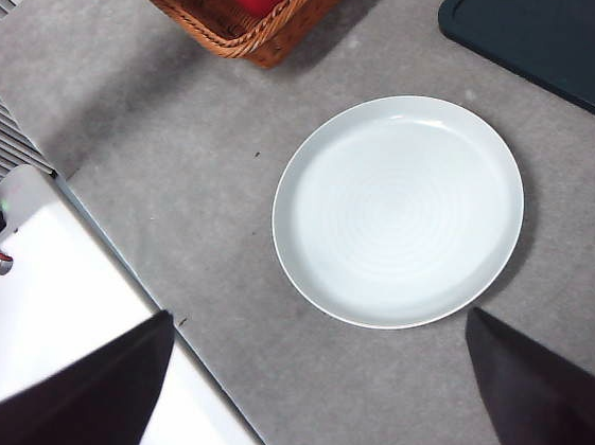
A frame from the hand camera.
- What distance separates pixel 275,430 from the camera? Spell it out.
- thirty-four centimetres
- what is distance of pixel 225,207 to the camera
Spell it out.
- forty-three centimetres
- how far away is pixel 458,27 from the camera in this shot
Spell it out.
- forty centimetres
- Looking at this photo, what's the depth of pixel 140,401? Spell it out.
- eleven centimetres
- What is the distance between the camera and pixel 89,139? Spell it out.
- fifty-two centimetres
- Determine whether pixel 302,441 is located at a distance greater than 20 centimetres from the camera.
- yes
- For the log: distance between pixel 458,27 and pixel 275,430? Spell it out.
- thirty-five centimetres
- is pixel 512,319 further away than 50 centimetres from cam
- no
